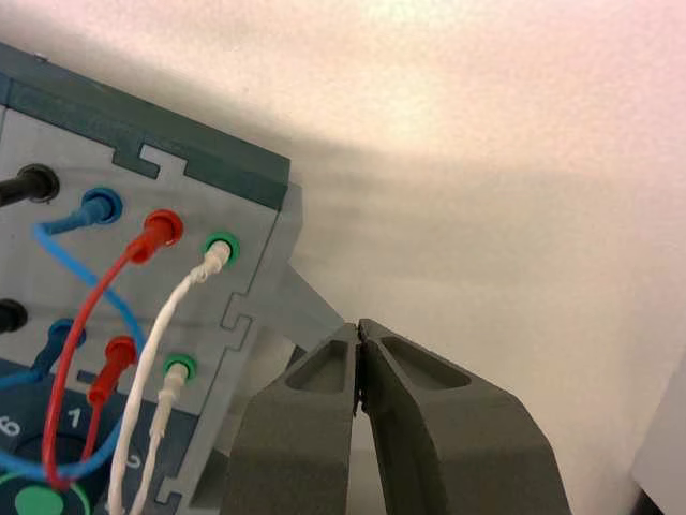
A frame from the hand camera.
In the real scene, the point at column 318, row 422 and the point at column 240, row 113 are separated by 201 millimetres, point to point.
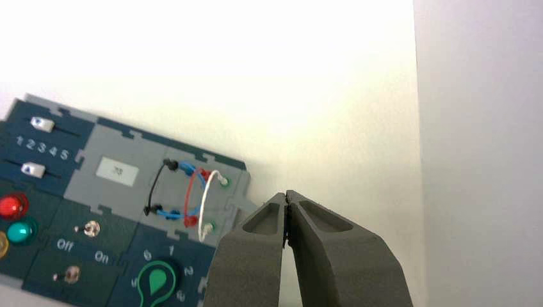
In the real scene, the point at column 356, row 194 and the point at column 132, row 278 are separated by 328 millimetres, point to point.
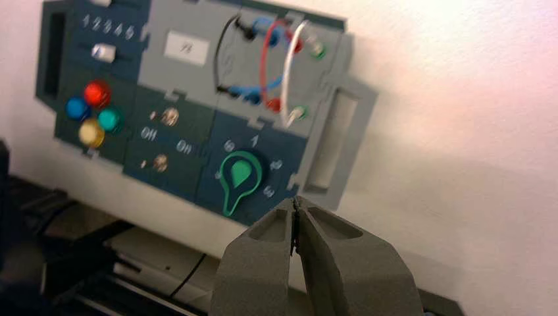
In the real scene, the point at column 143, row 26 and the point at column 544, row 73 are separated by 415 millimetres, point to point.
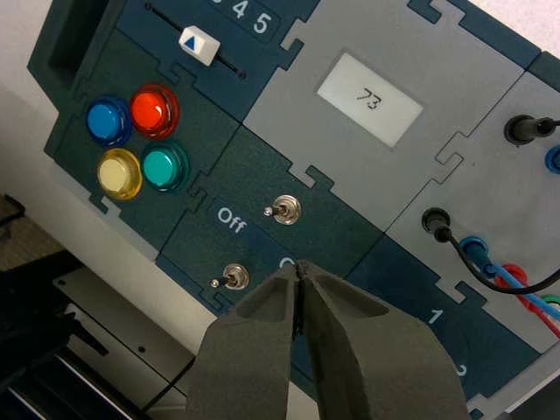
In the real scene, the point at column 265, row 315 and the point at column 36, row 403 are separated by 362 millimetres, point to point.
